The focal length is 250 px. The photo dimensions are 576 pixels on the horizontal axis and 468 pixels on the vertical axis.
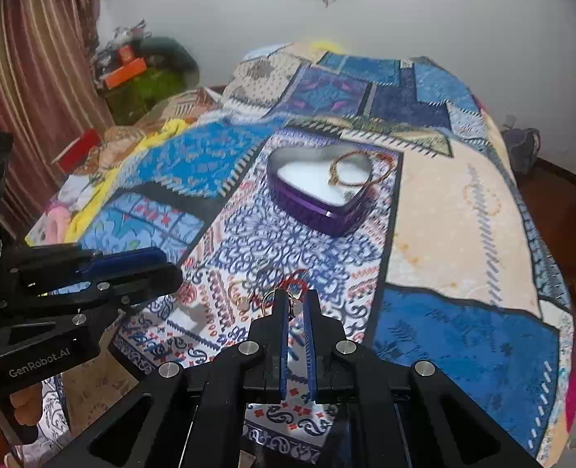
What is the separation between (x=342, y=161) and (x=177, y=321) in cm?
20.3

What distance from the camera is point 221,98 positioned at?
631mm

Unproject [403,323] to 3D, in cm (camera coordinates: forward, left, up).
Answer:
(14.4, -7.4, -5.8)

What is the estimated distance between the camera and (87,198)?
60.8 centimetres

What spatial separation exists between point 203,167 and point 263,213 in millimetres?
138

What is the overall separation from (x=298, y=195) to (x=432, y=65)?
753mm

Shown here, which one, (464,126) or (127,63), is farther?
(127,63)

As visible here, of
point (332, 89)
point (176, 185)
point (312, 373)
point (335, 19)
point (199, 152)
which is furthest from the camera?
point (335, 19)

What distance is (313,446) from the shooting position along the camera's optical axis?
87 millimetres

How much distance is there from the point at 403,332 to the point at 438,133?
33.3 cm

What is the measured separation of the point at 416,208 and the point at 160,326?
24.8cm

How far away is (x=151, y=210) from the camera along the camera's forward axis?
24.4 cm

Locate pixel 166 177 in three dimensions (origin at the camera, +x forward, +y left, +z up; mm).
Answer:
(287, 152, 71)

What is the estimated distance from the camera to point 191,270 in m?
0.202

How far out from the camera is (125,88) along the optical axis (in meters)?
1.172

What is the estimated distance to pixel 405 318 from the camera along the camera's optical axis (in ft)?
0.483

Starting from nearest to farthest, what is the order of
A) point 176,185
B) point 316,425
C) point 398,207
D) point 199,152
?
point 316,425, point 398,207, point 176,185, point 199,152

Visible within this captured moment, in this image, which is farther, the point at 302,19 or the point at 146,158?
the point at 302,19

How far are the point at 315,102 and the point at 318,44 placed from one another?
1.006 meters

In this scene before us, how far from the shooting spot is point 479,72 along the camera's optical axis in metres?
0.894

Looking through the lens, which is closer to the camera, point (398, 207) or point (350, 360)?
point (350, 360)

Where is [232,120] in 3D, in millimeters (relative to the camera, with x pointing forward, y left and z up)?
(497, 120, 243)

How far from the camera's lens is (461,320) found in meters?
0.140
